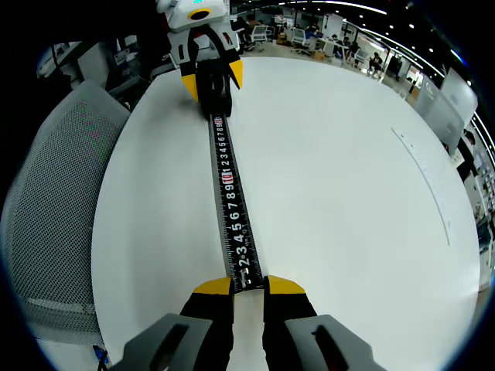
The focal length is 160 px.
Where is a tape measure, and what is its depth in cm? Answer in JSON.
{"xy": [236, 233], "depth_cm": 13.5}
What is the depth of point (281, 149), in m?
0.192
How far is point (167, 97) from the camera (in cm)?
26.7
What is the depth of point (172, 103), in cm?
25.2
